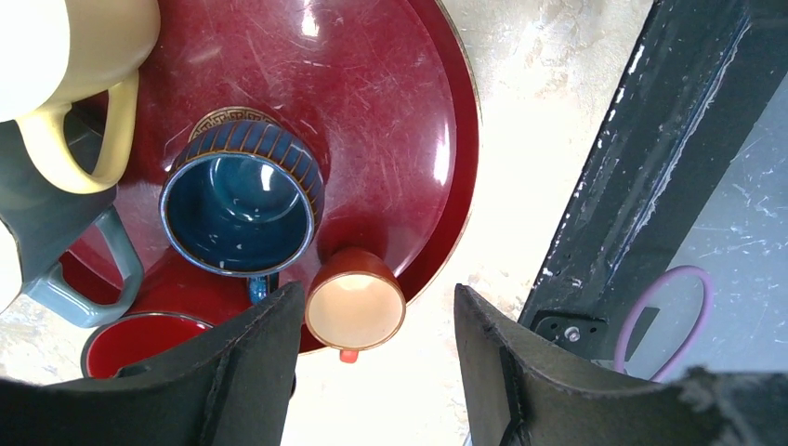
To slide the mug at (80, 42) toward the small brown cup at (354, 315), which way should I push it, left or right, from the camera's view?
Right
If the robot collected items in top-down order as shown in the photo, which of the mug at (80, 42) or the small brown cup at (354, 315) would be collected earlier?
The mug
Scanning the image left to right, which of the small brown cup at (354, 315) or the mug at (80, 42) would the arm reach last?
The small brown cup
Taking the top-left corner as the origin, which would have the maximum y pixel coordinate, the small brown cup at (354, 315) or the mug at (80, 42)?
The small brown cup
